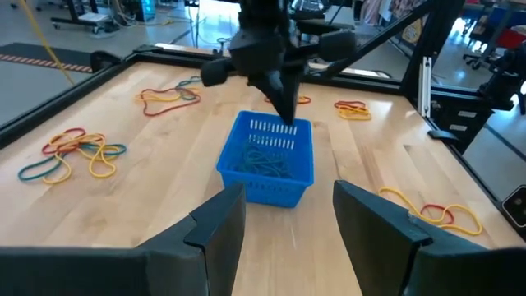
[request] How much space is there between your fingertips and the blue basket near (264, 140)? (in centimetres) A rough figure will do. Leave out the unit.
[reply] 33
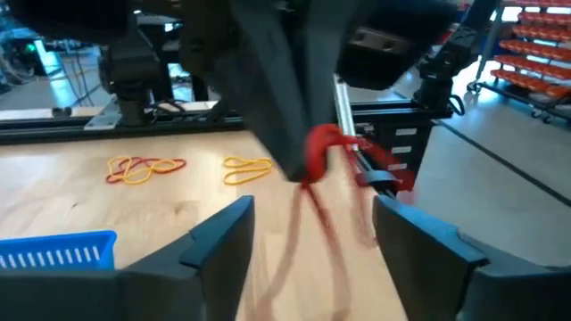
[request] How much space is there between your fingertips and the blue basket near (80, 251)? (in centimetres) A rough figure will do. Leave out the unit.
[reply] 23
